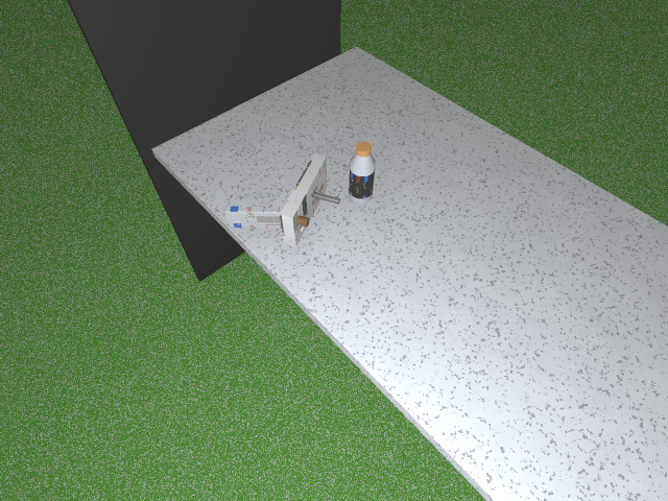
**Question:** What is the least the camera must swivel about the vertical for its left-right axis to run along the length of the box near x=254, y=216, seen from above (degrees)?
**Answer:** 2

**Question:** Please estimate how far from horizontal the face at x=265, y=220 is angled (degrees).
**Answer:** 90

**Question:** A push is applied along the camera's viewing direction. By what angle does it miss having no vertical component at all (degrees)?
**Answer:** 54

